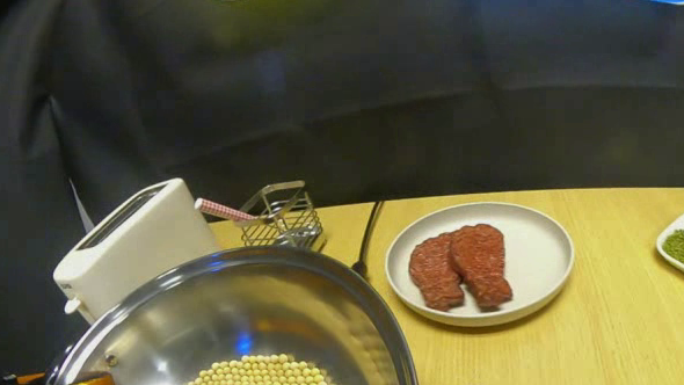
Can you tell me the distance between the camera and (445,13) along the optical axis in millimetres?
484

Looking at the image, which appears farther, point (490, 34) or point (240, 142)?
point (240, 142)

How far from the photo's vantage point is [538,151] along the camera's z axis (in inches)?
20.64

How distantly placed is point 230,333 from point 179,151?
0.57 meters

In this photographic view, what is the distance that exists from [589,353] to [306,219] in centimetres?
41.2

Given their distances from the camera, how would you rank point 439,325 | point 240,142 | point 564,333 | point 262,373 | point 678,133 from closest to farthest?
point 262,373
point 564,333
point 439,325
point 678,133
point 240,142

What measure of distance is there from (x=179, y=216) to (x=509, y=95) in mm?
506

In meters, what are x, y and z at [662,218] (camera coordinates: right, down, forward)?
(0.425, 0.015, 0.369)

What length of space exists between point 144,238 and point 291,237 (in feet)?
0.65

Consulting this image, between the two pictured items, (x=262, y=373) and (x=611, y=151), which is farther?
(x=611, y=151)

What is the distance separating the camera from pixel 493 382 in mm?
254

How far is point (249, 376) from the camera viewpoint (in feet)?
0.75

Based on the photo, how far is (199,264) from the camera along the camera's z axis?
0.856 feet

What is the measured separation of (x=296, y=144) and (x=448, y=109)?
0.871ft

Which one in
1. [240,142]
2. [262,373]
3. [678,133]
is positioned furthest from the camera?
[240,142]

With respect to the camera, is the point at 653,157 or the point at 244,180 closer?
the point at 653,157

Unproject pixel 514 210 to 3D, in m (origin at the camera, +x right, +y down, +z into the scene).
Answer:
(0.220, 0.021, 0.446)

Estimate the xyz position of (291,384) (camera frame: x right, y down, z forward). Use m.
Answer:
(-0.041, 0.135, 0.212)

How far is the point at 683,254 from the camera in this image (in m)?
0.28

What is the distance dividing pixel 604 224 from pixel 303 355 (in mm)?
418

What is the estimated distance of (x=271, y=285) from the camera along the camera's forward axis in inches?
9.48

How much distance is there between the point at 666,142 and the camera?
42.7 centimetres

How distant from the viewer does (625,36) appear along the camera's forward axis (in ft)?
1.30
